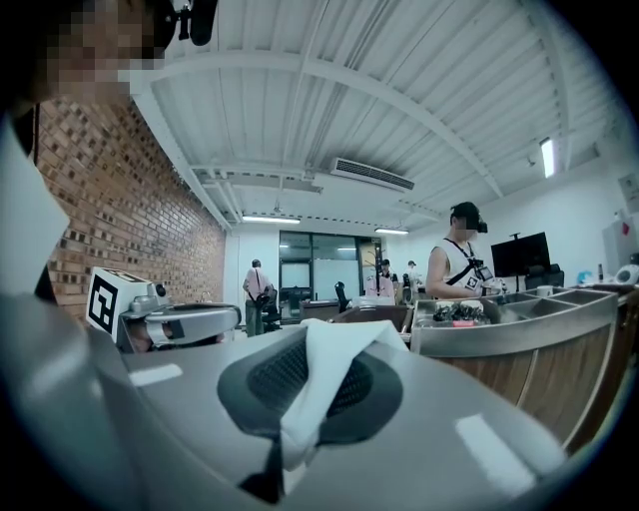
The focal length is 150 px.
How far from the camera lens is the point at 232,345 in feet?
0.225

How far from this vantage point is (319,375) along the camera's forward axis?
76 millimetres

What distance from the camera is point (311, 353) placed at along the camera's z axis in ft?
0.290

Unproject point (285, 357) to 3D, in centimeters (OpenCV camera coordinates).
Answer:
(-1.9, 6.2, 7.5)

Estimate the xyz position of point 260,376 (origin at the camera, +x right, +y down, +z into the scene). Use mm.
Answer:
(-28, 61, 57)

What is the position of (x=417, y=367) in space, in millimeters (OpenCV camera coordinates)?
(48, 57, 54)

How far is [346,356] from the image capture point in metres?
0.076

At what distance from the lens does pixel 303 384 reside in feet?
0.280

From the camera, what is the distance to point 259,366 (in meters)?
0.059

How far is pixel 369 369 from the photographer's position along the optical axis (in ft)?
0.207

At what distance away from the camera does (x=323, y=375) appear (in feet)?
0.246

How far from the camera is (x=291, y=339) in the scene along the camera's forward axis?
0.282 feet
